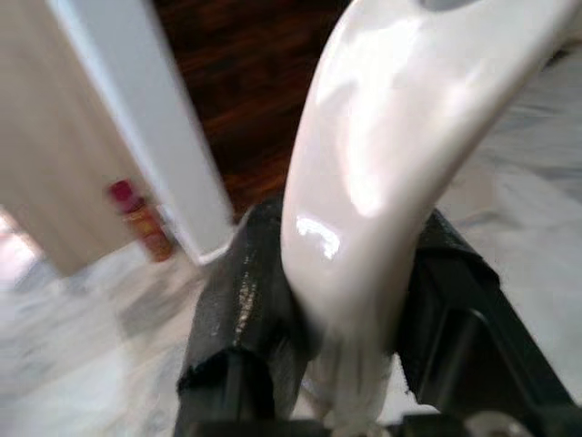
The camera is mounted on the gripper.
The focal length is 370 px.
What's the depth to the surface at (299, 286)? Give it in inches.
2.5 inches

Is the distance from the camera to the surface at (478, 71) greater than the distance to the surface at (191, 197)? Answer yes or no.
no

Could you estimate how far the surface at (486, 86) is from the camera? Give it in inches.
2.8 inches

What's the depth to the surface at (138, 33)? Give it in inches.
32.7 inches

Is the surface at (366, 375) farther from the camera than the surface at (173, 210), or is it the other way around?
the surface at (173, 210)

